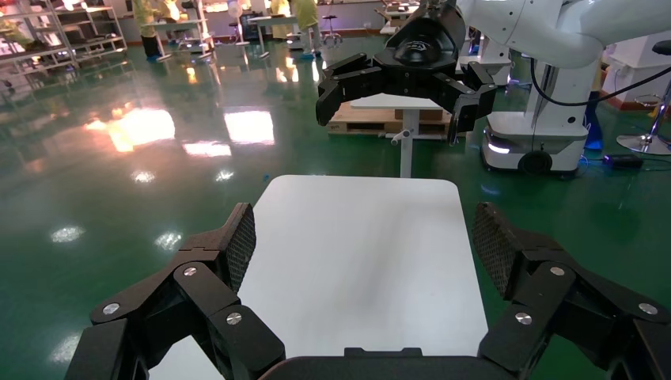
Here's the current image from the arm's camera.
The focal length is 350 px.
Find the depth of the spot at pixel (608, 214). Answer in a sentence. The camera's distance to the spot at pixel (608, 214) comes out to 2.03 m.
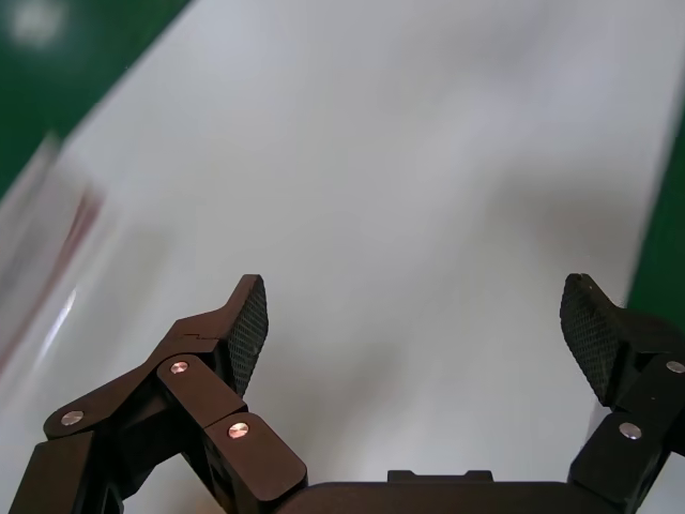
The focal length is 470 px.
Find the depth of the spot at pixel (674, 21). Answer in a sentence. The camera's distance to the spot at pixel (674, 21) comes out to 0.54 m.
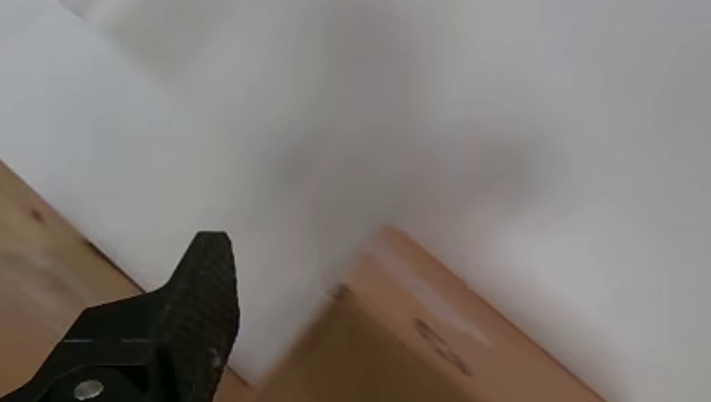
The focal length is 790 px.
Find the depth of the spot at pixel (95, 70). Answer in a sentence. The camera's distance to the spot at pixel (95, 70) comes out to 0.42 m.
